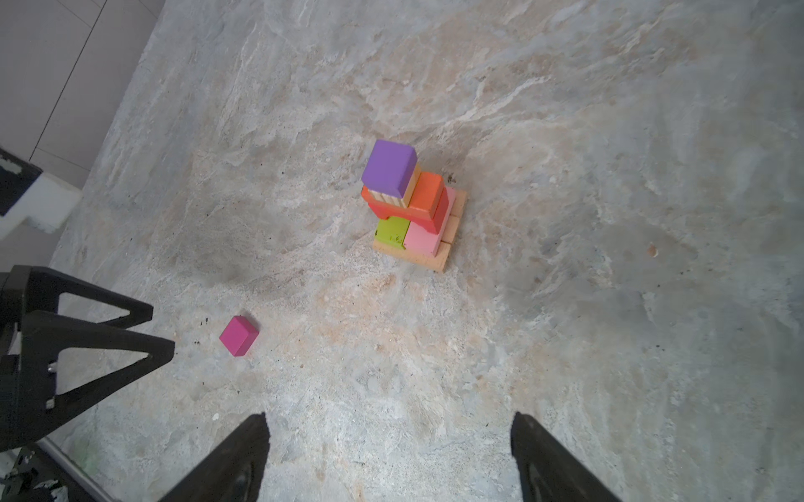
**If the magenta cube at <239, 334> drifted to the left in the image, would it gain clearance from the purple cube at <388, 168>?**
yes

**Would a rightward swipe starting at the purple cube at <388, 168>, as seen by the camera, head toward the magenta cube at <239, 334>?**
no

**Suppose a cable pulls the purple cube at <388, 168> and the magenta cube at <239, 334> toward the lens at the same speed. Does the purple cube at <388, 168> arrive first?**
yes

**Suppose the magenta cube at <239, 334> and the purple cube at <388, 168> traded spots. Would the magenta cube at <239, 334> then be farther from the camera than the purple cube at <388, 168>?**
no

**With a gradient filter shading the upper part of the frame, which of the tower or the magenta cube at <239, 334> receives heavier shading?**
the tower

